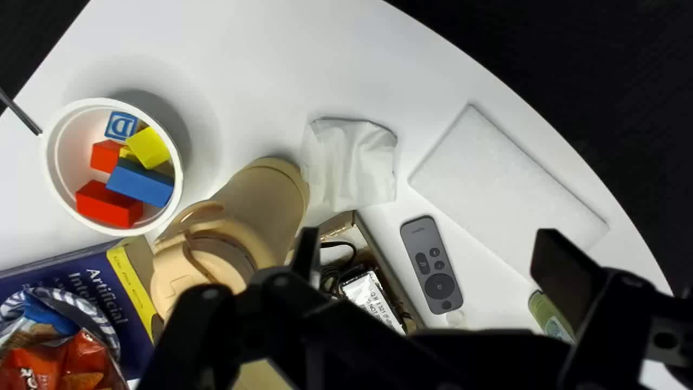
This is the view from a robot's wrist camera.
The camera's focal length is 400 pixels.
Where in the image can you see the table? (x=243, y=59)
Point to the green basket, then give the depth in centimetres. I don't see the green basket anywhere in the frame.
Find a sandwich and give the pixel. This image doesn't seem to have a sandwich in it.
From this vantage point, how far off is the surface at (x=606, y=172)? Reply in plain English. The surface at (x=606, y=172) has a depth from the camera of 117.6 cm.
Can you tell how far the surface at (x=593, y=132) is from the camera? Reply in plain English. The camera sees the surface at (x=593, y=132) at a depth of 114.3 cm.
